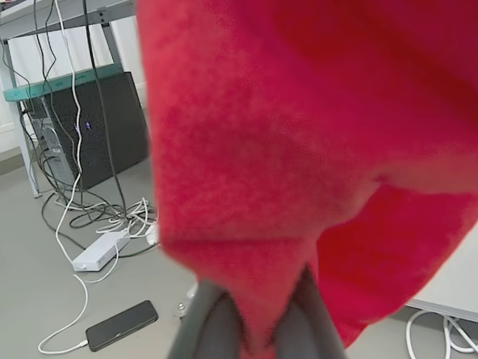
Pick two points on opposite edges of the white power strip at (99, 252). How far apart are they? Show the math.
Physical size ≈ 21.3 cm
Edge pixels: (79, 271), (126, 230)
Size in pixels = √((126 − 79)² + (271 − 230)²) = 62 px
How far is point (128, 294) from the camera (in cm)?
106.0
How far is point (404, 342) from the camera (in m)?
0.74
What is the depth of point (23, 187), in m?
2.16
